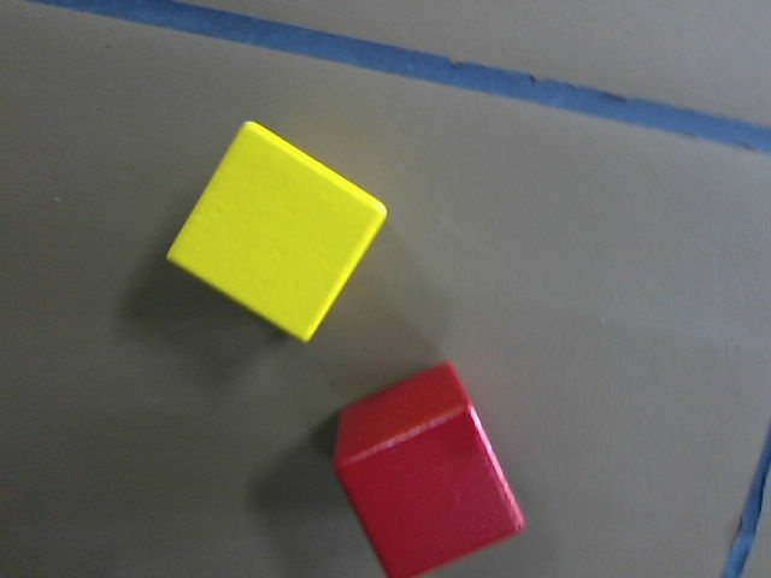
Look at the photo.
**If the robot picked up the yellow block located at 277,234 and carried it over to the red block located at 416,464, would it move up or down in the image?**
down

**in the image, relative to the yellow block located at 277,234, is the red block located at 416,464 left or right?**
right

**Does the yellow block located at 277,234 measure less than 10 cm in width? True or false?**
true

